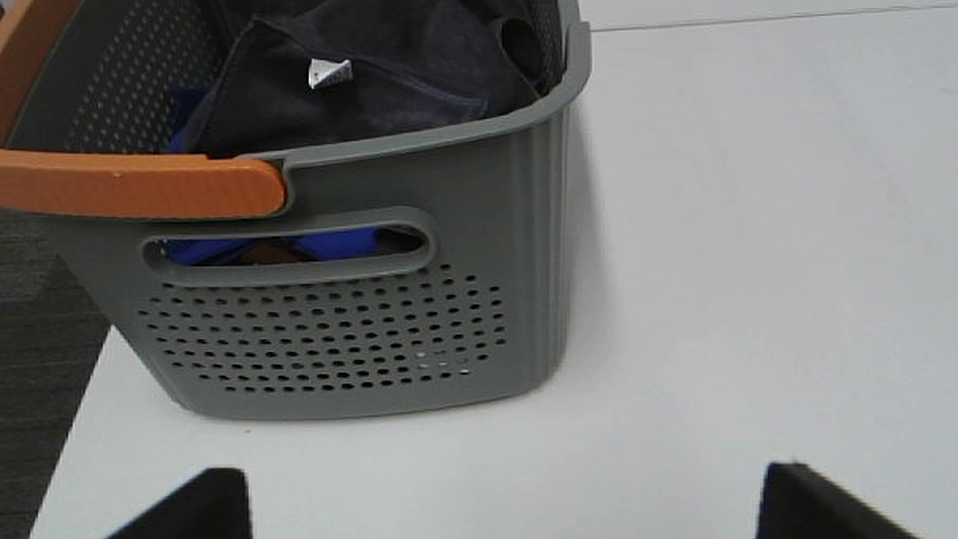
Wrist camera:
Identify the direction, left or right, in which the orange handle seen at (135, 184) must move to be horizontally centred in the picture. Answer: Right.
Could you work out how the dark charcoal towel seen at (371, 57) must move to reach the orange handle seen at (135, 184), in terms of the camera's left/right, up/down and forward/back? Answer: 5.5 cm to the left, 11.1 cm down, 19.2 cm back.
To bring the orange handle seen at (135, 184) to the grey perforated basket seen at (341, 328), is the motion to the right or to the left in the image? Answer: Right.
